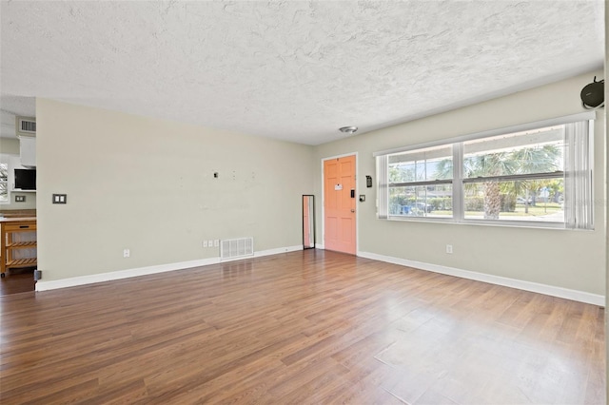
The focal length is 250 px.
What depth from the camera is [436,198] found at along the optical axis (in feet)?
13.6

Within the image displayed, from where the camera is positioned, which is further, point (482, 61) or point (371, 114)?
point (371, 114)

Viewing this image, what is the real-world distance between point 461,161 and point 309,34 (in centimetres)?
302

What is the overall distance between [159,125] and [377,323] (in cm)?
438

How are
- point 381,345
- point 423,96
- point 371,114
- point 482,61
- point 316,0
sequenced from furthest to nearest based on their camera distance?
point 371,114 > point 423,96 > point 482,61 > point 381,345 > point 316,0

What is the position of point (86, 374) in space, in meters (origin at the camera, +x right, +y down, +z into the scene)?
(-1.50, 1.18, 1.72)

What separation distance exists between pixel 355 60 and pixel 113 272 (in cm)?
440

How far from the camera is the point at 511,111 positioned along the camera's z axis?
130 inches

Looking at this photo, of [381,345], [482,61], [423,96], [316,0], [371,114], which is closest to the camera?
[316,0]

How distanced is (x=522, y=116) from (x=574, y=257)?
5.86ft

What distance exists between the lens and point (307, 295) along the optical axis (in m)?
3.13

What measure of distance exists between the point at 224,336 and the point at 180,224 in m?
2.78

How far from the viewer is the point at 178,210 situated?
442 cm

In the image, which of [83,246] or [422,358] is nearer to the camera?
[422,358]

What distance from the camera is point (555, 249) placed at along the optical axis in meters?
3.01

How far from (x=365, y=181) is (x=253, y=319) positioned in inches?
142

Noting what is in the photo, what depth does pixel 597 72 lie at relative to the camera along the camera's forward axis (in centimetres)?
270

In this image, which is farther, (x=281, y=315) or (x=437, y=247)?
(x=437, y=247)

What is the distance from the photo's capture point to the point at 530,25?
1969mm

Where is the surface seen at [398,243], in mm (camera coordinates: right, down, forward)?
(1722, 760, 4613)

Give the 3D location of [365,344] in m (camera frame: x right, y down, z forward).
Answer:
(0.50, 1.17, 2.06)

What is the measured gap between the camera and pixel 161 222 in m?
4.25

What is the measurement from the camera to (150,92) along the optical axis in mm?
3148
